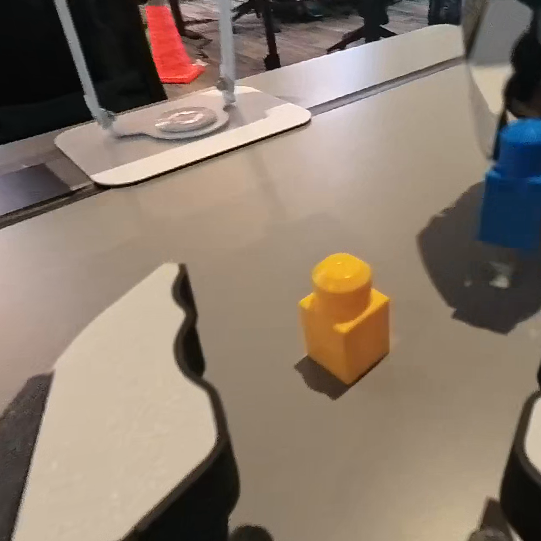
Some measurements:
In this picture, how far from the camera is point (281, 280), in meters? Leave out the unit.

0.296

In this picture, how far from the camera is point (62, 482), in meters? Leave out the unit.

0.072

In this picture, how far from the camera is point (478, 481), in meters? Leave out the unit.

0.169

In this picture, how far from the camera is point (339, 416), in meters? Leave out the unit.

0.208

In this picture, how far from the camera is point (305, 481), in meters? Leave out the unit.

0.188

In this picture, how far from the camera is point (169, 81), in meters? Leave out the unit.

3.305

